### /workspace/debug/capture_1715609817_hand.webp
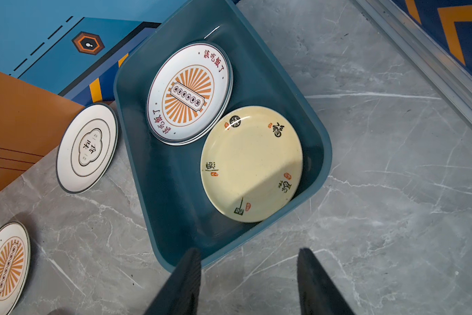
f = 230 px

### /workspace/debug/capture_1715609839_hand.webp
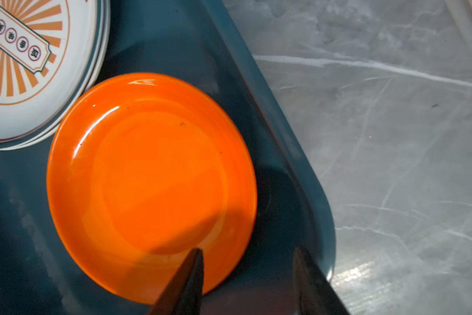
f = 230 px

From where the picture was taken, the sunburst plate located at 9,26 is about 181 mm away.
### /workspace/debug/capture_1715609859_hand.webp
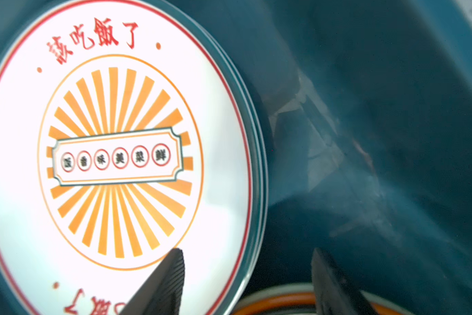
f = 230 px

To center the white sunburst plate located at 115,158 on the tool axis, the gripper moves 77 mm left and 16 mm up.
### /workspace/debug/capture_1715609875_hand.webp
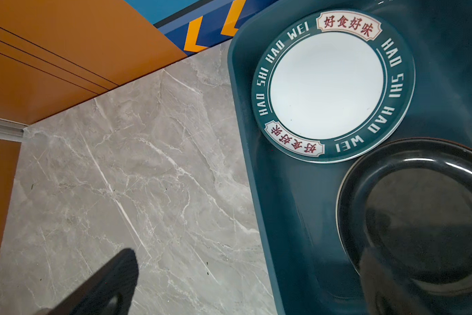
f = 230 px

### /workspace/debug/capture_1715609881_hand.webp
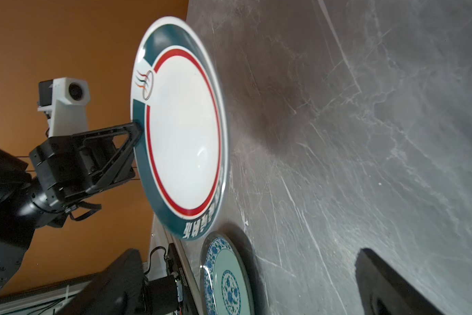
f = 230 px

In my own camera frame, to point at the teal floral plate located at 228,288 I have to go down.
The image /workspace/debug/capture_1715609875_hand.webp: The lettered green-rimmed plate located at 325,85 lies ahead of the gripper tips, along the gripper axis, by 216 mm.
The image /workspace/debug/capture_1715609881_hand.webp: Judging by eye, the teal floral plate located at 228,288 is 322 mm from the camera.
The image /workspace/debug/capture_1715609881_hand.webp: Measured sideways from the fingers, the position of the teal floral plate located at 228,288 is 29 mm left.
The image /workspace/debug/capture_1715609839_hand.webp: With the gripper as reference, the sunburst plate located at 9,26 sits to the left.
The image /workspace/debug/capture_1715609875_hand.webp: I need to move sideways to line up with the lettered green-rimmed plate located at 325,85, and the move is 94 mm right.
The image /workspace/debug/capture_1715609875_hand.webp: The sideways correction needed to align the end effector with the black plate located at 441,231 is 180 mm right.
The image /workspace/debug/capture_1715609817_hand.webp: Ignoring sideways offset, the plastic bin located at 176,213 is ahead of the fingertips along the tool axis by 191 mm.
